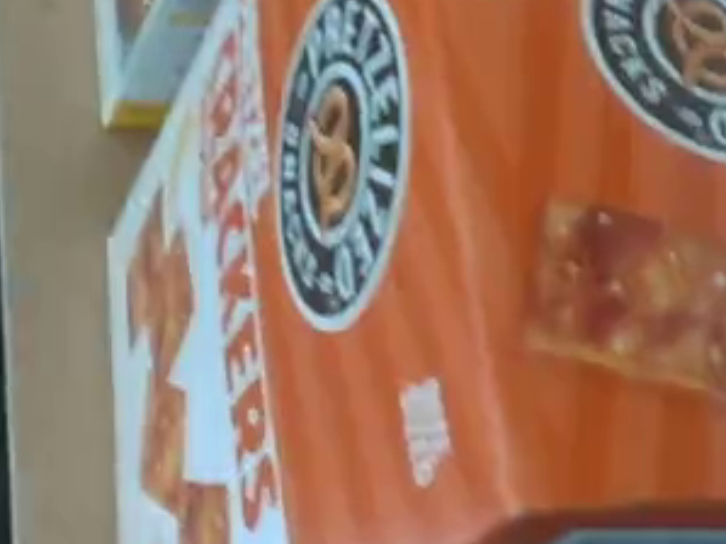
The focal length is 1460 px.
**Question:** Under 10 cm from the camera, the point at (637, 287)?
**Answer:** no

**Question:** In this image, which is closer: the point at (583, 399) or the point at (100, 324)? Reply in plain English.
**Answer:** The point at (583, 399), by the look of it.

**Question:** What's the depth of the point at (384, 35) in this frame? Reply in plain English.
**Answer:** Around 21.5 cm.

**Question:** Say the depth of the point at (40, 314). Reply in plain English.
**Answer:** Estimated at 38.7 cm.

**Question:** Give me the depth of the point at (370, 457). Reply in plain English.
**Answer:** It's roughly 21.4 cm from the lens.

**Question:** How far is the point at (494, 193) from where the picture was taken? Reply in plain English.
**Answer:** It's 19.2 cm away.

